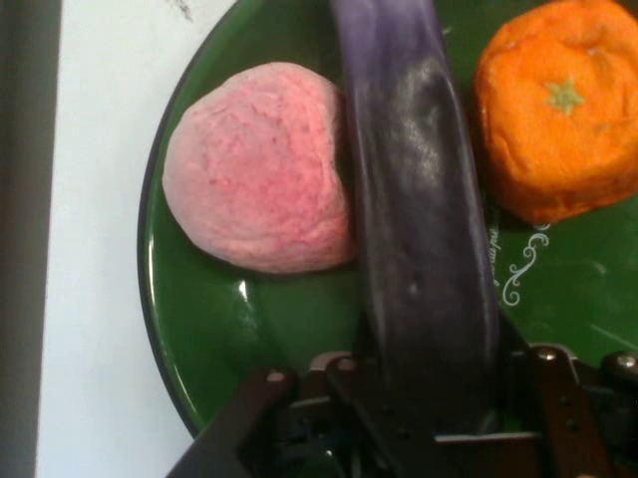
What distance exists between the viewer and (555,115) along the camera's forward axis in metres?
0.170

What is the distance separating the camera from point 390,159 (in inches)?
6.41

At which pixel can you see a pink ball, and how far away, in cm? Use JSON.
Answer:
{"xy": [261, 170], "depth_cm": 18.1}

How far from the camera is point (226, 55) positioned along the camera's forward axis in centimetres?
21.7

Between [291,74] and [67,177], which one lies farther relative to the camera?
[67,177]

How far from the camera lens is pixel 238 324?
23.4cm

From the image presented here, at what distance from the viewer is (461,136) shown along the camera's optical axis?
16.1 centimetres

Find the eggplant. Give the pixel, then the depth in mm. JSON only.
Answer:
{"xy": [419, 228], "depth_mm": 161}

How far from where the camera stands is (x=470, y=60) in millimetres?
220

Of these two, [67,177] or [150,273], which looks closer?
[150,273]

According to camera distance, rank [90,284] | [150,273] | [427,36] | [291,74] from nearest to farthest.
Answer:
[427,36] → [291,74] → [150,273] → [90,284]

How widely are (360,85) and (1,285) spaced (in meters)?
0.201

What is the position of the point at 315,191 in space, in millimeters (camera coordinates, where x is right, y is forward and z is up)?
(-1, 180, 14)

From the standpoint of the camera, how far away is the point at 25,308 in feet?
0.893

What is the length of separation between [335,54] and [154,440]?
171 millimetres

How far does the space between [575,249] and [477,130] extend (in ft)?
0.200

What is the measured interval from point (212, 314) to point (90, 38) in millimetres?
139

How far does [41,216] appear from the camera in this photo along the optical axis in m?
0.273

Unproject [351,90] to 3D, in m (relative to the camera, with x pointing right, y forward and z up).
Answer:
(0.009, 0.167, 0.041)
